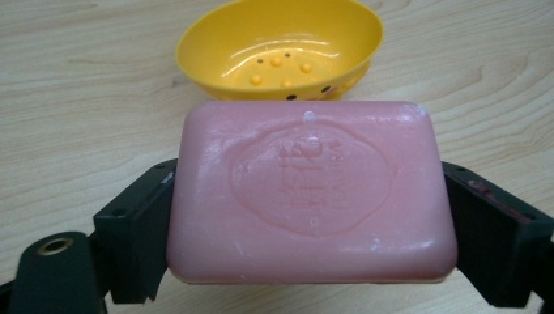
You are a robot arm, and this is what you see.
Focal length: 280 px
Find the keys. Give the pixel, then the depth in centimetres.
The camera can't see the keys from here.
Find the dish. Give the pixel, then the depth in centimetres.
(281, 46), 20.8 centimetres
